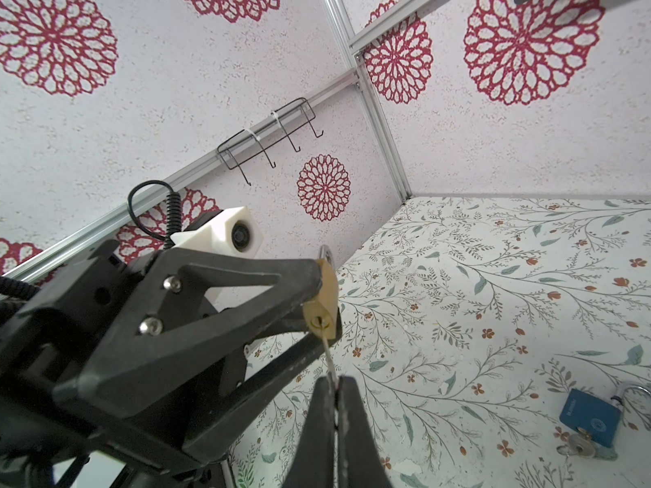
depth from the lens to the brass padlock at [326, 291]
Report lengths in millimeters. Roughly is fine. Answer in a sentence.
The brass padlock at [326, 291] has a depth from the camera of 122 mm.
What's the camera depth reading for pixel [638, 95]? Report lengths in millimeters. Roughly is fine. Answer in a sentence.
The estimated depth of pixel [638, 95] from the camera is 388 mm.
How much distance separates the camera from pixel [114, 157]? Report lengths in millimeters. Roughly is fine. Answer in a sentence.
Pixel [114, 157] appears at a camera distance of 520 mm.
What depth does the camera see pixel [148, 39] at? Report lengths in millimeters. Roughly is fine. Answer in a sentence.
Pixel [148, 39] is at a depth of 520 mm.
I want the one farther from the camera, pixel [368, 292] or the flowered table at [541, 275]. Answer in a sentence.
Of the pair pixel [368, 292] and the flowered table at [541, 275], the one farther out is pixel [368, 292].
